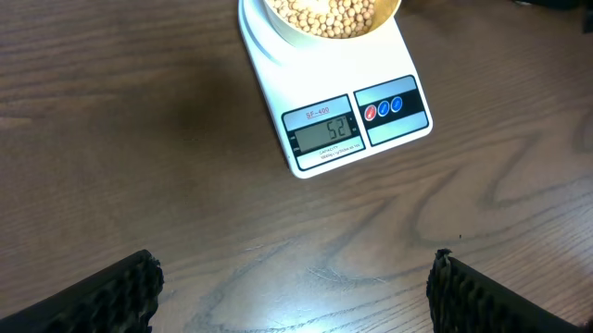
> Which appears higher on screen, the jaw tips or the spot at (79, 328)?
The jaw tips.
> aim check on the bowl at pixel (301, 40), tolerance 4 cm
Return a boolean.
False
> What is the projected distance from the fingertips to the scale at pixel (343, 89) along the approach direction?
21.4 cm.
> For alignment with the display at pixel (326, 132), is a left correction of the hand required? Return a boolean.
False
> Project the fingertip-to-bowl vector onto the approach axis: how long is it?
18.5 cm.
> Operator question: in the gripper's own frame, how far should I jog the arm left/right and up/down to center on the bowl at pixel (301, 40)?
0.2 cm right; 5.8 cm up.
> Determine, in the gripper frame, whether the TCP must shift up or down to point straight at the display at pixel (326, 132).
Down.
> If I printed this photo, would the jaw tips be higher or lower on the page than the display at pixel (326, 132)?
Lower.
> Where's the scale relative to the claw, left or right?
Right.
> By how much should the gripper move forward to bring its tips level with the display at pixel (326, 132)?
19.3 cm.
